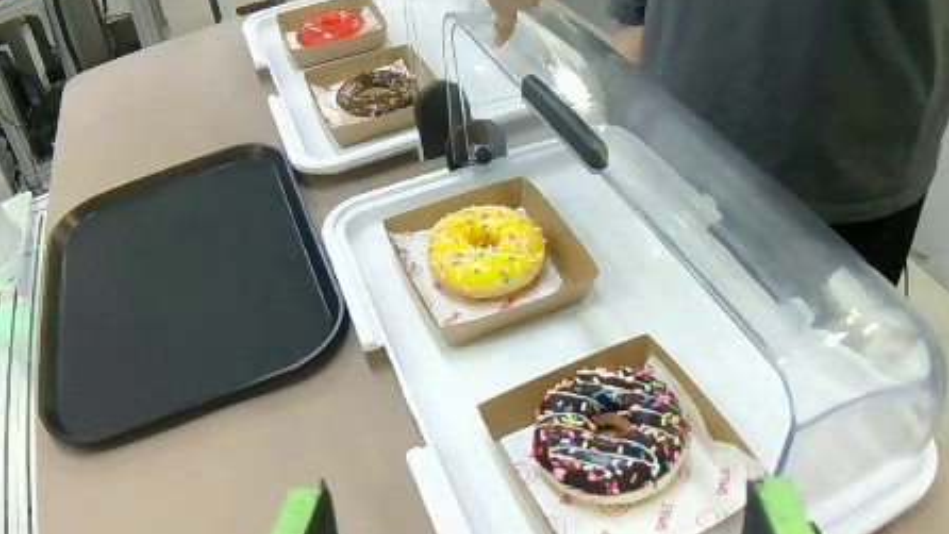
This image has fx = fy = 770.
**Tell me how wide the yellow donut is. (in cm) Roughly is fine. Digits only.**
9

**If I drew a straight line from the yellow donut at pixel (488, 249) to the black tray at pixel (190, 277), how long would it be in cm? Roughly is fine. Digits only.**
28

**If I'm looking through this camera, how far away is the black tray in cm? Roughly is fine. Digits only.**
64

